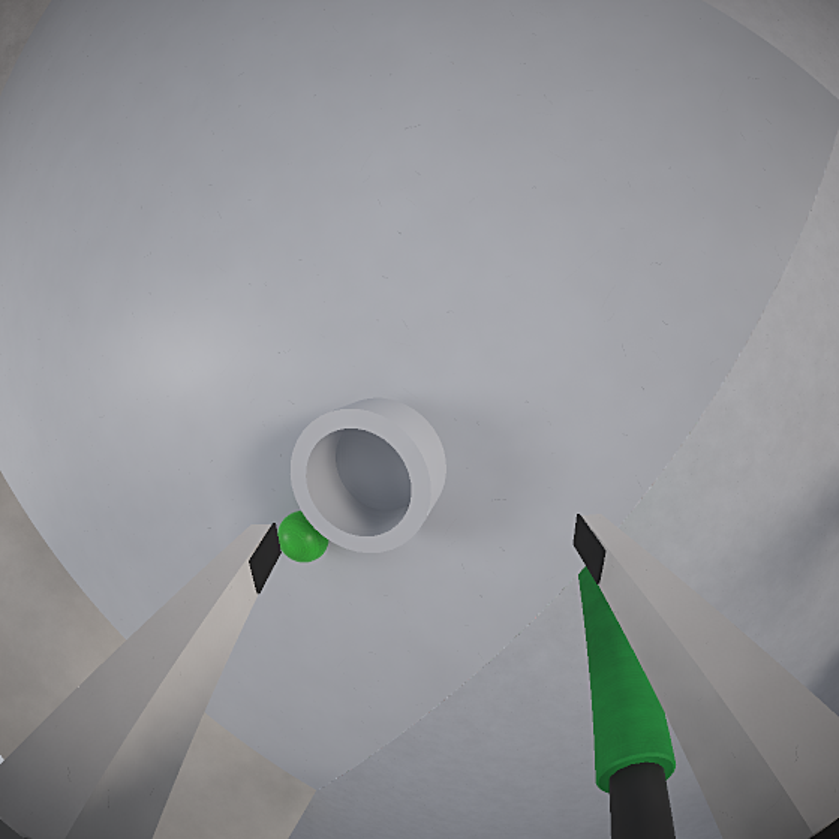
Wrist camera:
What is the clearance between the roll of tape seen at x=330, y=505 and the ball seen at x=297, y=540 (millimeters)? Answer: 15
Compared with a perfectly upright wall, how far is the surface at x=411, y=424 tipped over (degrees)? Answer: 0
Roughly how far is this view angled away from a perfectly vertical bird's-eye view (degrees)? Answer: 18
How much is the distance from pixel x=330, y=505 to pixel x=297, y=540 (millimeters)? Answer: 40
